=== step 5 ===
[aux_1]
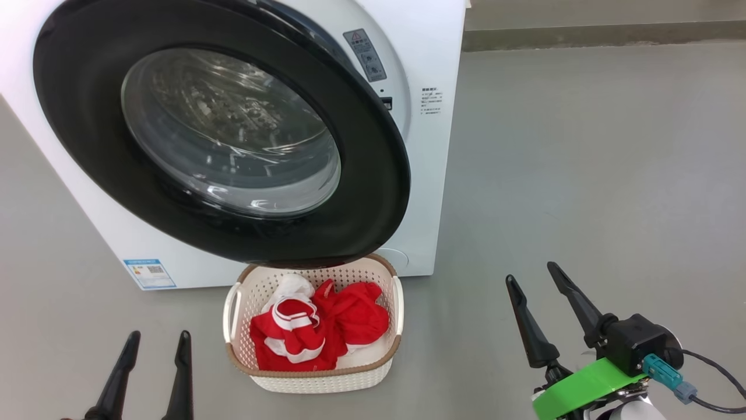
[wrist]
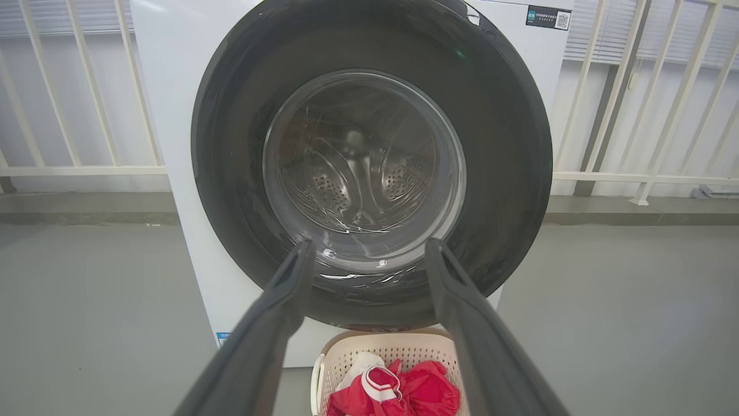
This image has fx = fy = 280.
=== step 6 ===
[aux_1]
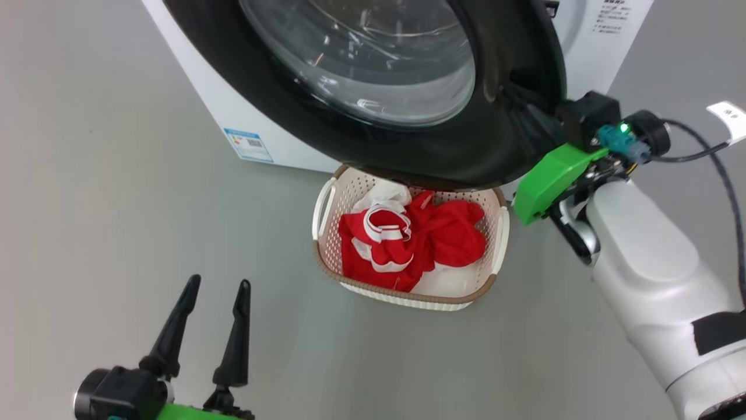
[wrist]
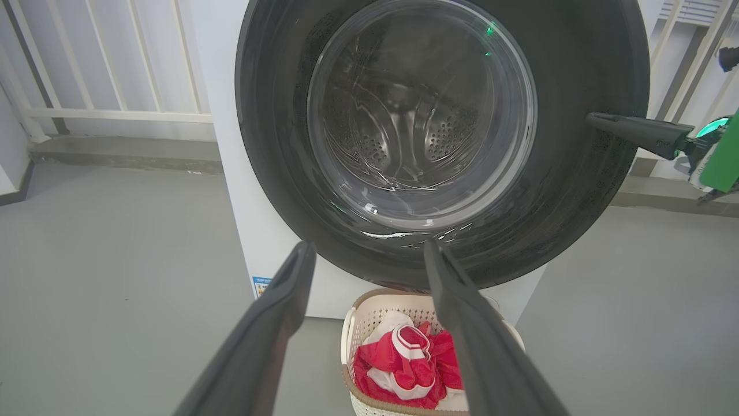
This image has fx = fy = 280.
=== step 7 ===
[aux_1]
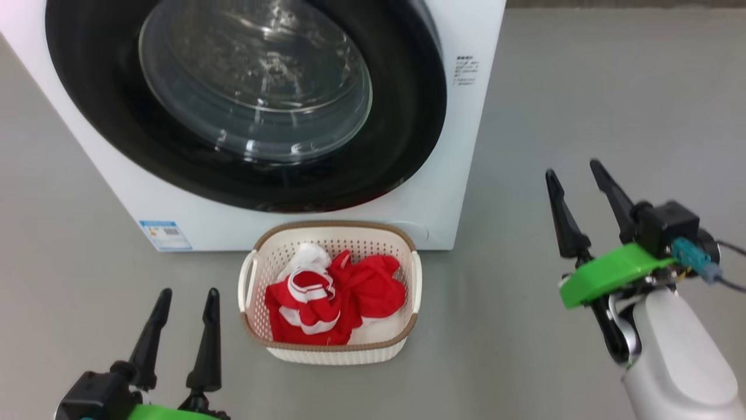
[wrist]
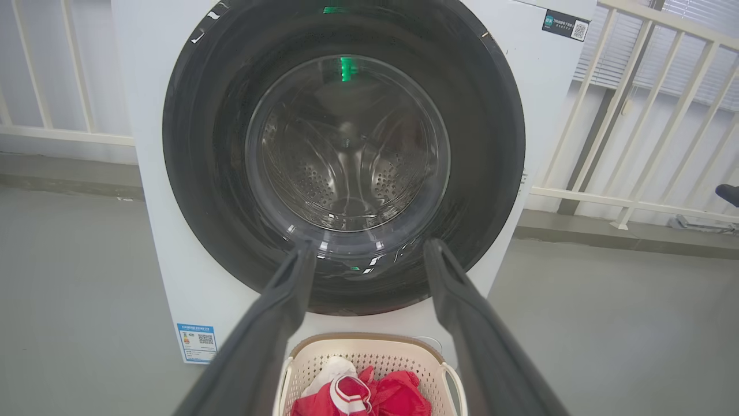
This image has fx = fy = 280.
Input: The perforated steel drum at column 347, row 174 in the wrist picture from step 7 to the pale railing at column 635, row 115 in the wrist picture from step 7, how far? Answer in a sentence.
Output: The estimated distance from the pale railing at column 635, row 115 in the wrist picture from step 7 to the perforated steel drum at column 347, row 174 in the wrist picture from step 7 is 154.8 centimeters.
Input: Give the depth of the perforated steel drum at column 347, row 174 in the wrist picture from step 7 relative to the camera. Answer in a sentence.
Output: The distance from the camera to the perforated steel drum at column 347, row 174 in the wrist picture from step 7 is 45.3 centimeters.
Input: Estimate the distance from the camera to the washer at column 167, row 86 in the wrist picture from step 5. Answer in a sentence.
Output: The washer at column 167, row 86 in the wrist picture from step 5 appears at a camera distance of 37.6 centimeters.
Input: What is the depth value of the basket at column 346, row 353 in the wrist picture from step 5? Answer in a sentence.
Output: The estimated depth of the basket at column 346, row 353 in the wrist picture from step 5 from the camera is 54.9 centimeters.
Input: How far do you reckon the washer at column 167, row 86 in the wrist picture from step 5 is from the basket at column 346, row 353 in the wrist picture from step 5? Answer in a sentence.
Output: As the crow flies, the washer at column 167, row 86 in the wrist picture from step 5 to the basket at column 346, row 353 in the wrist picture from step 5 is 54.3 centimeters.
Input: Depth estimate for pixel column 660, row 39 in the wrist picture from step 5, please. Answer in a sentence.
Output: The depth of pixel column 660, row 39 in the wrist picture from step 5 is 108.6 centimeters.
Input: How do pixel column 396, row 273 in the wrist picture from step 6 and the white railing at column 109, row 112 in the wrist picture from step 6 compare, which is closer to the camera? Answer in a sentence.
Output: Of pixel column 396, row 273 in the wrist picture from step 6 and the white railing at column 109, row 112 in the wrist picture from step 6, nearest the camera position is pixel column 396, row 273 in the wrist picture from step 6.
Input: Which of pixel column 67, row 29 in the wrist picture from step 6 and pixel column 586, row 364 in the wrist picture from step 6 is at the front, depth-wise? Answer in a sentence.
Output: Of pixel column 67, row 29 in the wrist picture from step 6 and pixel column 586, row 364 in the wrist picture from step 6, the lower depth value goes to pixel column 586, row 364 in the wrist picture from step 6.
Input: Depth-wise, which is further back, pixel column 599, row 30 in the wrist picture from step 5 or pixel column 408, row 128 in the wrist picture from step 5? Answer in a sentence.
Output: Comparing how far pixel column 599, row 30 in the wrist picture from step 5 and pixel column 408, row 128 in the wrist picture from step 5 are from the camera, the farther is pixel column 599, row 30 in the wrist picture from step 5.
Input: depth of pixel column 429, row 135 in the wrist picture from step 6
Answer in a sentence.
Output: Measured from the camera, pixel column 429, row 135 in the wrist picture from step 6 is 44.3 centimeters away.
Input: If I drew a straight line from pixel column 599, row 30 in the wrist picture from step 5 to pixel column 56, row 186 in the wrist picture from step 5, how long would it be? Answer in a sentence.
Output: Measured in 3D, the distance from pixel column 599, row 30 in the wrist picture from step 5 to pixel column 56, row 186 in the wrist picture from step 5 is 252.1 centimeters.
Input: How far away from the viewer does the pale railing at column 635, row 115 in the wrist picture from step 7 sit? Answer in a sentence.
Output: The pale railing at column 635, row 115 in the wrist picture from step 7 sits 125.0 centimeters from the camera.
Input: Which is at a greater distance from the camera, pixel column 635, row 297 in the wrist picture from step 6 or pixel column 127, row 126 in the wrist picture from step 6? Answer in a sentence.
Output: Out of pixel column 635, row 297 in the wrist picture from step 6 and pixel column 127, row 126 in the wrist picture from step 6, the one further from the camera is pixel column 127, row 126 in the wrist picture from step 6.
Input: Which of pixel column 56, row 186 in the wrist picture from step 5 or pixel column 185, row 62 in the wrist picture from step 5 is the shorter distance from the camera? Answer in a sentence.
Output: Of the two, pixel column 56, row 186 in the wrist picture from step 5 and pixel column 185, row 62 in the wrist picture from step 5, the one nearest the camera is pixel column 185, row 62 in the wrist picture from step 5.
